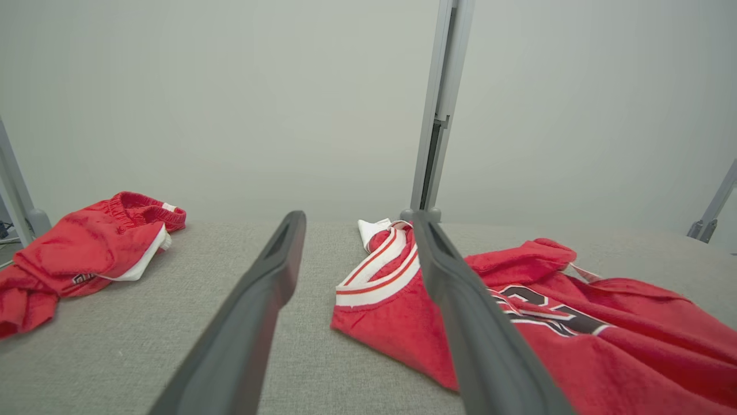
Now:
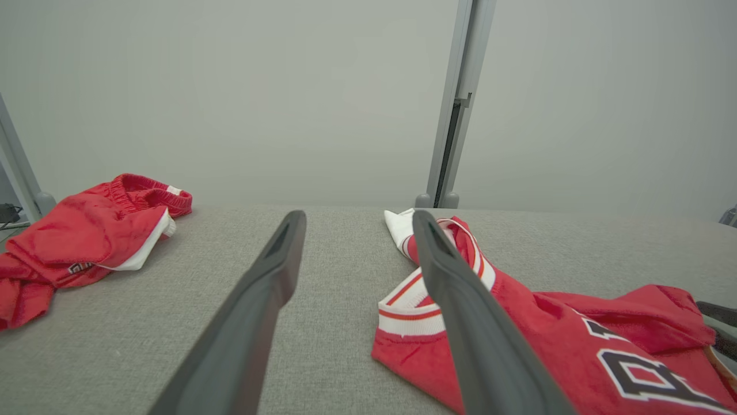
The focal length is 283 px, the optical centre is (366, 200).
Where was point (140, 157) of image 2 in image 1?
[134, 175]
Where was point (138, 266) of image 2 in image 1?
[137, 277]
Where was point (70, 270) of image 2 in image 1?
[74, 280]
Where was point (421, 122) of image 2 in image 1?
[404, 142]
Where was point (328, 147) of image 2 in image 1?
[316, 165]
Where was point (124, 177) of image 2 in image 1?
[123, 195]
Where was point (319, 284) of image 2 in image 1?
[303, 291]
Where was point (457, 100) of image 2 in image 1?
[437, 121]
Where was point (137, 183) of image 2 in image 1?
[134, 200]
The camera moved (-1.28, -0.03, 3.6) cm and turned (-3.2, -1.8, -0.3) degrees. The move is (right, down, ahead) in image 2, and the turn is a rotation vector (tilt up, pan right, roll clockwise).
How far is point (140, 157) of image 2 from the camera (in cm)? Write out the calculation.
In image 1: (134, 175)
Lens distortion: small
With the camera's turn undone = (134, 175) rotated by (3.2, 1.8, 0.3) degrees = (147, 159)
Disparity in x = 147 - 140 = 7 px, too small to triangulate
Depth: about 65.3 cm
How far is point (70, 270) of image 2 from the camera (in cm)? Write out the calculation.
In image 1: (74, 280)
Lens distortion: too large to triangulate
Depth: about 24.7 cm
